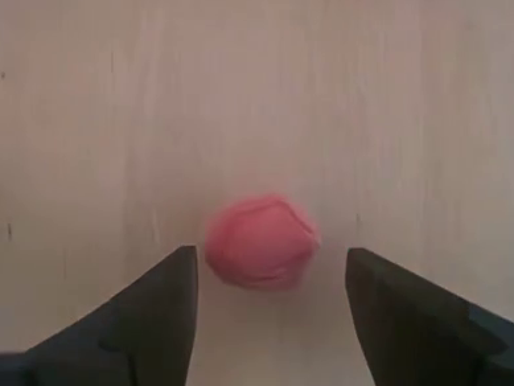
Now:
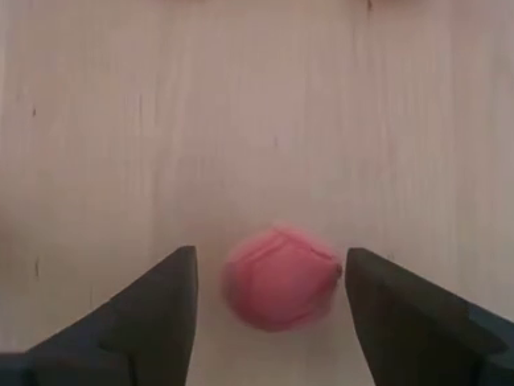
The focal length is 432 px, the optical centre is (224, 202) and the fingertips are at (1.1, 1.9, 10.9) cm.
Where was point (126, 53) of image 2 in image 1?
[96, 19]
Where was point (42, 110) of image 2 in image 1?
[11, 74]
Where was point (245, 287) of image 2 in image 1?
[227, 248]
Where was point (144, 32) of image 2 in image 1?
out of view
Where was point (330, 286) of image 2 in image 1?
[309, 249]
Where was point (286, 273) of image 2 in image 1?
[263, 236]
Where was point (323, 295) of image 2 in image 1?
[303, 259]
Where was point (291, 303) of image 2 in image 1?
[272, 265]
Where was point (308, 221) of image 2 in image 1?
[283, 187]
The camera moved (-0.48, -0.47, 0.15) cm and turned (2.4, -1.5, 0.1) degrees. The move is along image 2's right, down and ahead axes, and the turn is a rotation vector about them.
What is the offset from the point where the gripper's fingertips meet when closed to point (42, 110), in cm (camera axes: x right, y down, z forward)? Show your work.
Match in image 1: (11, 74)
Lens distortion: small
With the camera's turn undone = (11, 74) rotated by (-2.4, 1.5, -0.1) degrees = (27, 95)
Parallax in x = 27 - 42 = -15 px
Pixels from centre = 27 - 224 = -197 px
Depth = (focal length * move right - pixels from centre * move ahead) / parallax = (432 * (-0.48) - (-197) * 0.15) / (-15) = (-207.36 - (-29.55)) / (-15) = -177.81 / (-15) = 11.9 cm
Right of the camera = (x - centre x) * depth / focal length = (42 - 224) * 11.9 / 432 = -5.0 cm
Down from the camera = (y - centre y) * depth / focal length = (110 - 202) * 11.9 / 432 = -2.5 cm
Offset = (right, down, depth) - fingertips = (-5.0, -2.5, 11.9) - (1.1, 1.9, 10.9) = (-6.1, -4.4, 1.0) cm
Between the fingers? no
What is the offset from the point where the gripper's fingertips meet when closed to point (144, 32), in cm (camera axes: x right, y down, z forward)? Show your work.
Match in image 1: out of view, so can't triangulate
Estimated depth: about 13.1 cm
Right of the camera = (x - centre x) * depth / focal length = (144 - 224) * 13.1 / 432 = -2.4 cm
Down from the camera = (y - centre y) * depth / focal length = (32 - 202) * 13.1 / 432 = -5.2 cm
Offset = (right, down, depth) - fingertips = (-2.4, -5.2, 13.1) - (1.1, 1.9, 10.9) = (-3.5, -7.1, 2.2) cm
Between the fingers? no
